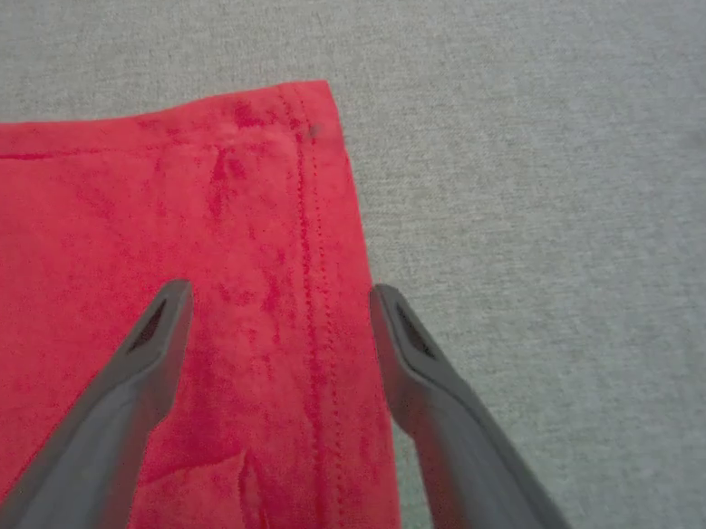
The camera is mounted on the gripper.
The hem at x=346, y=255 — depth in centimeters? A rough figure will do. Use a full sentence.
Looking through the camera, the hem at x=346, y=255 is about 13 centimetres away.

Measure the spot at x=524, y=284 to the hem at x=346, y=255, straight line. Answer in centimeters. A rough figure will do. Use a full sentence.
The estimated distance from the hem at x=346, y=255 to the spot at x=524, y=284 is 5 centimetres.

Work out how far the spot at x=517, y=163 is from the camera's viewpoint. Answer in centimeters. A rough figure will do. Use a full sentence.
From the viewpoint of this photo, the spot at x=517, y=163 is 15 centimetres away.

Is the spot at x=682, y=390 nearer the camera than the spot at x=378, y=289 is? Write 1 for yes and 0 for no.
0

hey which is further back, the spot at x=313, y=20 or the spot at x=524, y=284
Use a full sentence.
Between the spot at x=313, y=20 and the spot at x=524, y=284, the greater distance from the camera belongs to the spot at x=313, y=20.

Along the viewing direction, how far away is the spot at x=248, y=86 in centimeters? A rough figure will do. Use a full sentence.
Along the camera's viewing axis, the spot at x=248, y=86 is 16 centimetres out.

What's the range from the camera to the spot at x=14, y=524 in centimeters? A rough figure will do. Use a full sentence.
The photo places the spot at x=14, y=524 at a depth of 5 centimetres.

